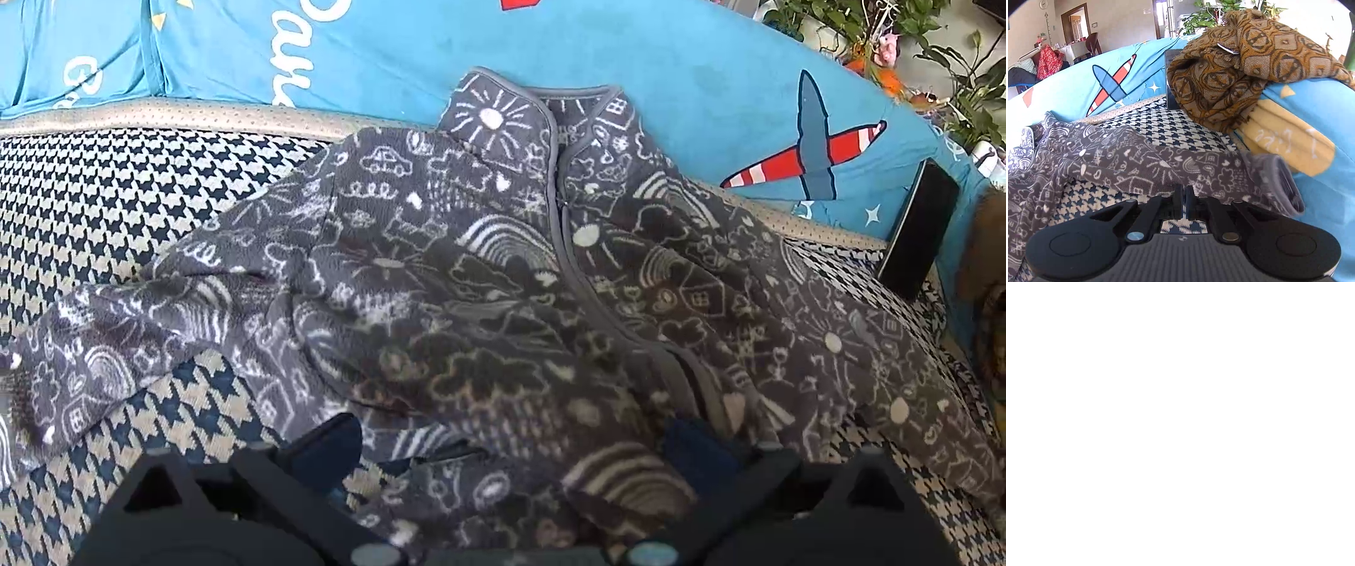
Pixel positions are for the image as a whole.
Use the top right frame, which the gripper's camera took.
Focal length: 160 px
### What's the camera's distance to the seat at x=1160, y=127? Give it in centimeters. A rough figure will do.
33 centimeters or so.

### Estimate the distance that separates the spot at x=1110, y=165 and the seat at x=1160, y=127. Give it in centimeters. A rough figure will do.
Around 13 centimeters.

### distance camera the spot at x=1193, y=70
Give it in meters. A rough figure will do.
Looks like 0.20 meters.

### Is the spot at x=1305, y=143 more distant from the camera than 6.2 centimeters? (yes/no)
Yes

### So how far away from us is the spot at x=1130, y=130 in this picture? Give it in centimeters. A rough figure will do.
About 29 centimeters from the camera.

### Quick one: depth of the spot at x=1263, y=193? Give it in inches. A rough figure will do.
About 7 inches from the camera.

